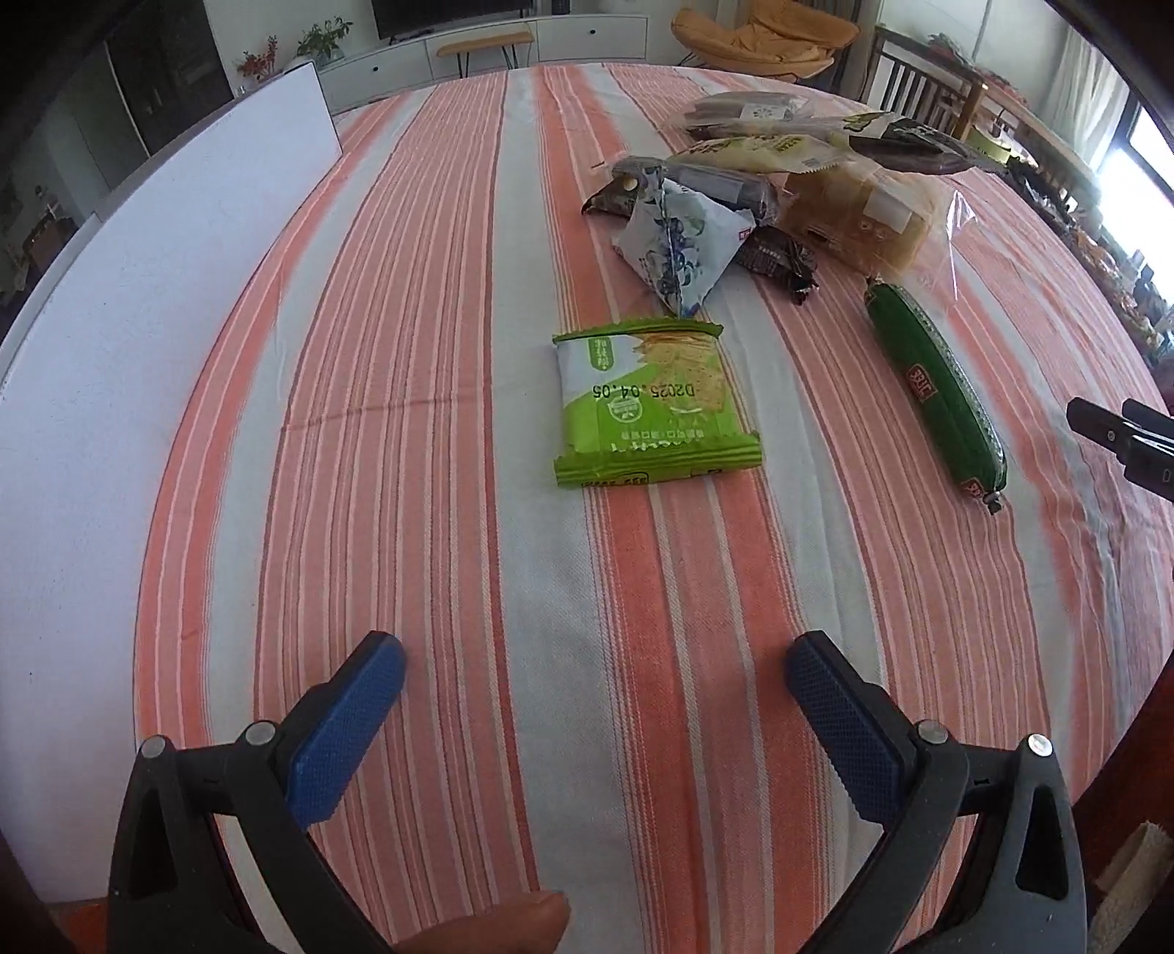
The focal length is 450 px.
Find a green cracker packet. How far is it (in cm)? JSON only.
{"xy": [650, 412], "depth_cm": 12.7}
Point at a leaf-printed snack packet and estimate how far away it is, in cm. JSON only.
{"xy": [679, 240], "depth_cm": 13.8}
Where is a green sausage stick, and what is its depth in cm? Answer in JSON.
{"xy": [955, 419], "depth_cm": 12.1}
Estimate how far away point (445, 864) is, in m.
0.092
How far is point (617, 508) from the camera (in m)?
0.129
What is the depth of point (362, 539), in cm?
13.2
